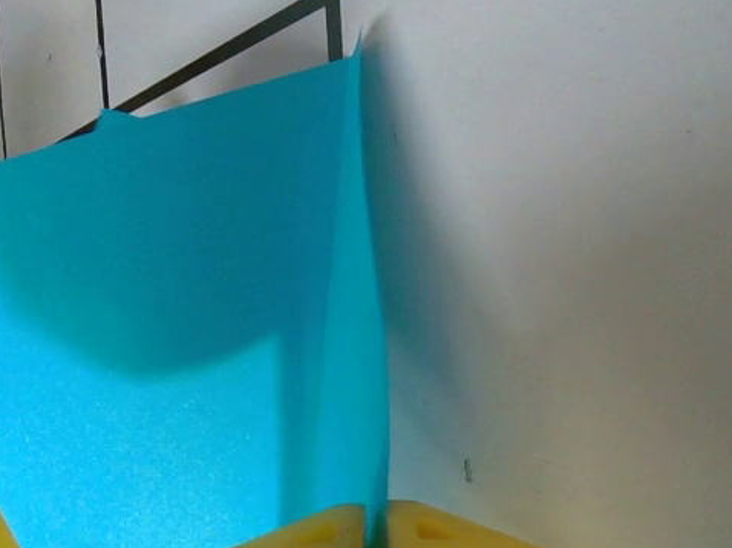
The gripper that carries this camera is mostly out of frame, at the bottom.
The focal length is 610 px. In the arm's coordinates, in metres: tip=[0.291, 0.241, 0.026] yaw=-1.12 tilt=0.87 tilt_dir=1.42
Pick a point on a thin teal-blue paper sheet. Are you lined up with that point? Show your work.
Thin teal-blue paper sheet: at (135, 305)
Spot straight below the gripper: (435, 509)
Offset right in the image: about -0.037 m
Offset up in the image: about 0.036 m
Image right, in the arm's axes = (cos(yaw), sin(yaw)) = (cos(-1.12), sin(-1.12)) = (0.436, -0.900)
Image up, in the arm's axes = (-sin(yaw), cos(yaw)) = (0.900, 0.436)
Move = offset right * image right + offset up * image up = -0.037 * (0.436, -0.900) + 0.036 * (0.900, 0.436) = (0.016, 0.049) m
Goal = tip + move = (0.291, 0.241) + (0.016, 0.049) = (0.307, 0.290) m
Length of the move = sqrt(0.016^2 + 0.049^2) = 0.052 m
Lined up (within 0.02 m)? 0.052 >= 0.02, so no
